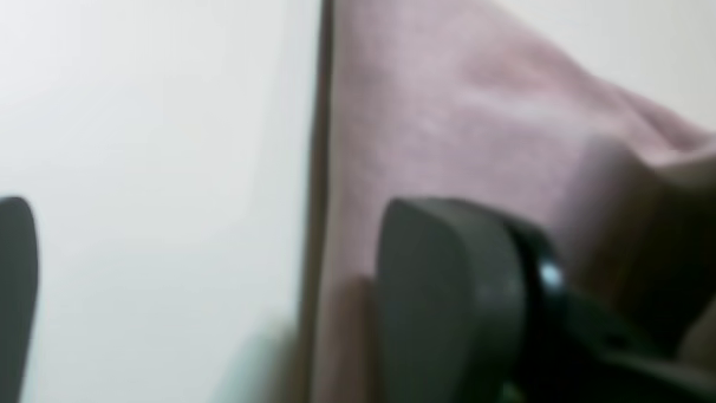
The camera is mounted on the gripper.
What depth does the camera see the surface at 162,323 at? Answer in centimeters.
11.4 cm from the camera.
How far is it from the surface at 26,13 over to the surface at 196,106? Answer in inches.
Roughly 1.4 in.
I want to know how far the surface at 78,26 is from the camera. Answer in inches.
Somewhere near 4.6 in.
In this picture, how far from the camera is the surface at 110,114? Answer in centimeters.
It's about 11.6 cm away.
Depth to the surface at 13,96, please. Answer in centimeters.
It's about 10.6 cm away.
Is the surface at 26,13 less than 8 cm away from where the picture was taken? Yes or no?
no
